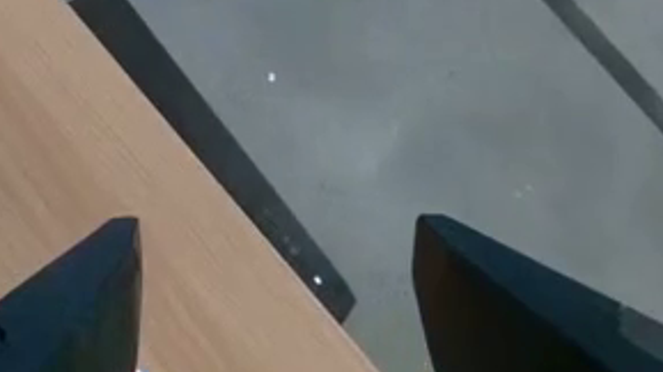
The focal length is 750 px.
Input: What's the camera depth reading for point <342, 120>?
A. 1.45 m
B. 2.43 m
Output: A
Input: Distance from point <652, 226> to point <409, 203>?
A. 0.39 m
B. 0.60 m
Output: B
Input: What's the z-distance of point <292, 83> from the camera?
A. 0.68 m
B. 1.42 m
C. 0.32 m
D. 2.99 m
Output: B
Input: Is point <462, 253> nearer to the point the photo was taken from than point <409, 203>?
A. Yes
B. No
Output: A
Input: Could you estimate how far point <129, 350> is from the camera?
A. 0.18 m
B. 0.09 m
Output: B
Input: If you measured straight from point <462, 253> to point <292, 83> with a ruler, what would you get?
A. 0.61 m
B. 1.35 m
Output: B
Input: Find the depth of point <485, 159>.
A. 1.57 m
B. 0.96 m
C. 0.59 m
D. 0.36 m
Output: A
